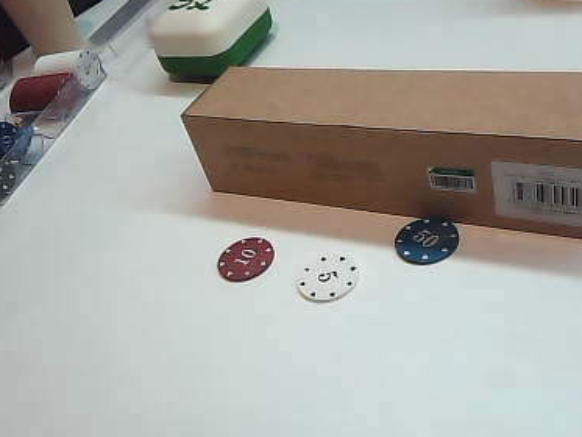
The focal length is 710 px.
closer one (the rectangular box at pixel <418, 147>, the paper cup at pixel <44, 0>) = The rectangular box.
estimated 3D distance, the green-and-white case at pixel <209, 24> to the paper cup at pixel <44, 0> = 24 centimeters.
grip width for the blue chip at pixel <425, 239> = 4 centimeters.
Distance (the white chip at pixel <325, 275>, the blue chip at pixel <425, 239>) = 6 centimeters.
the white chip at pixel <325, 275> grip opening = 4 centimeters.
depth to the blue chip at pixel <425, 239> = 43 centimeters.
